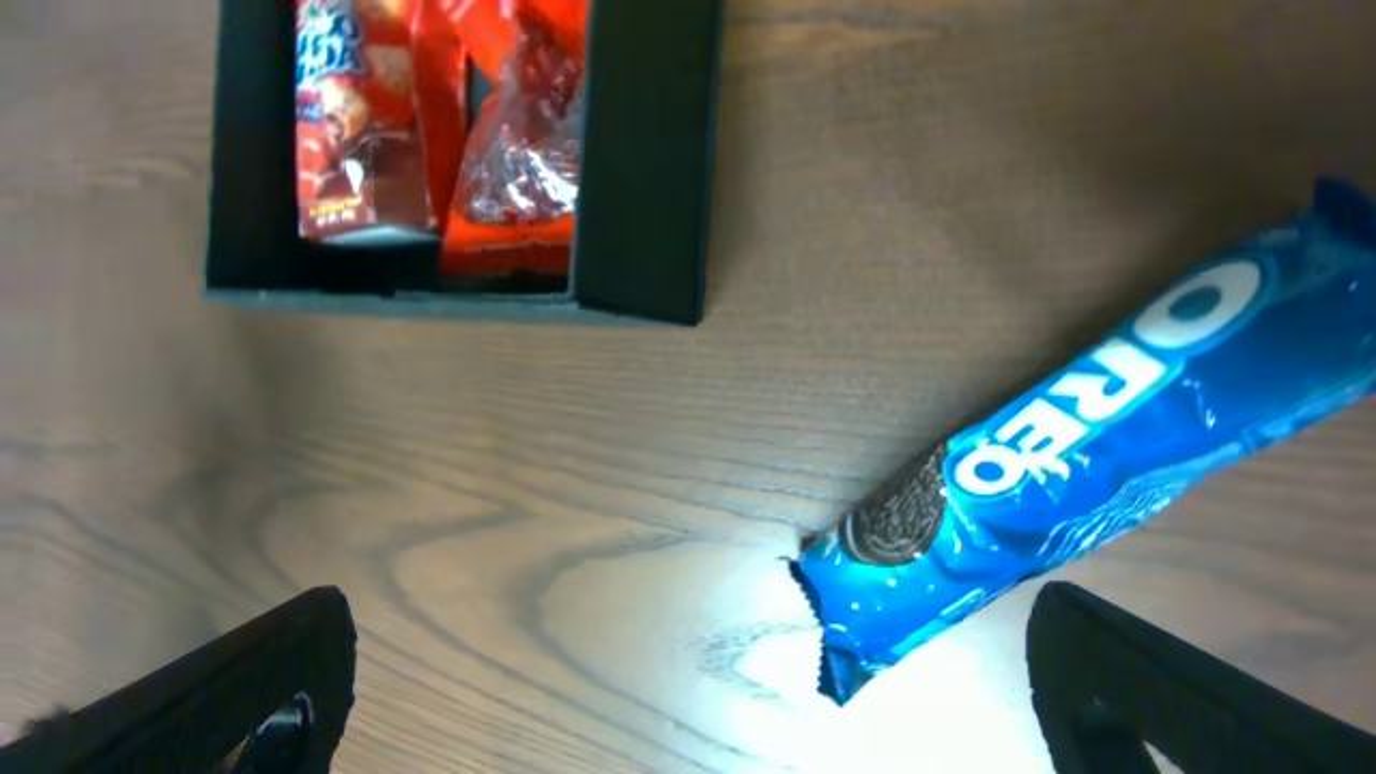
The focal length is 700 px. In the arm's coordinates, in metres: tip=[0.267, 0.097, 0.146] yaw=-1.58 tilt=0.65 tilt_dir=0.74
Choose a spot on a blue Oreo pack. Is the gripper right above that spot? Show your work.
Blue Oreo pack: at (1239, 357)
Going straight down, the gripper lands at: (874, 519)
Offset right in the image ≈ 0.085 m
Offset up in the image ≈ 0.045 m
Image right, in the arm's axes = (cos(yaw), sin(yaw)) = (cos(-1.58), sin(-1.58)) = (-0.009, -1.000)
Image up, in the arm's axes = (-sin(yaw), cos(yaw)) = (1.000, -0.009)
Move = offset right × image right + offset up × image up = 0.085 × (-0.009, -1.000) + 0.045 × (1.000, -0.009) = (0.044, -0.085) m
Goal = tip + move = (0.267, 0.097) + (0.044, -0.085) = (0.311, 0.012) m
Length of the move = √(0.044² + (-0.085)²) = 0.096 m
Lined up (within 0.02 m)? 0.096 ≥ 0.02, so no
